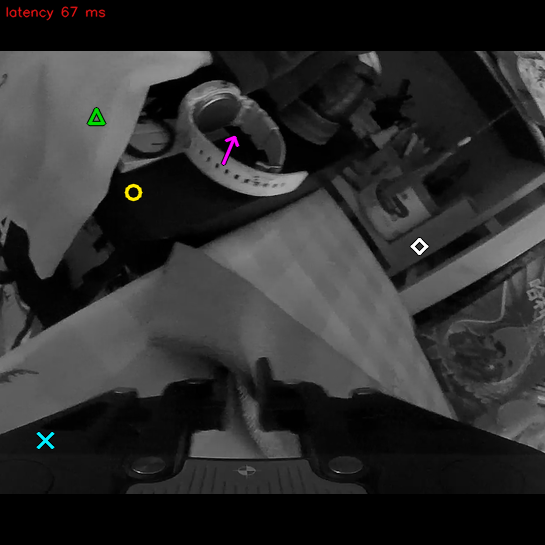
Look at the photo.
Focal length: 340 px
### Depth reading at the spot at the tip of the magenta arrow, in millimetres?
221 mm

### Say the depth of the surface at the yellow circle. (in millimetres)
165 mm

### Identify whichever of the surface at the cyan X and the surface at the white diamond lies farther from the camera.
The surface at the white diamond

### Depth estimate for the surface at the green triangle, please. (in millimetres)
146 mm

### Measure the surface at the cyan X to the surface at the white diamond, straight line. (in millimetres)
484 mm

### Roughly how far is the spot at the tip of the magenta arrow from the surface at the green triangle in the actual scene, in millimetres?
100 mm

